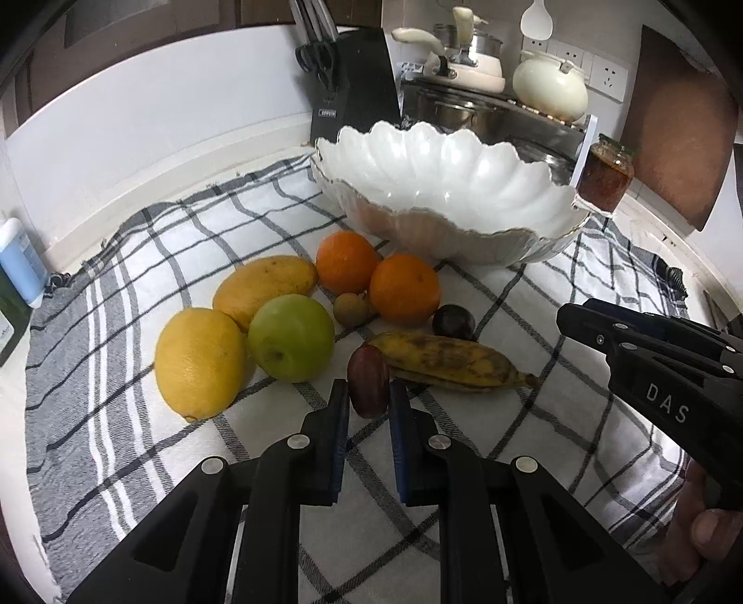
Query: How wide should I open the fingers to get around the green apple?
Result: around 4.7 cm
Query: From the camera, how far is the green apple?
Result: around 14.1 cm
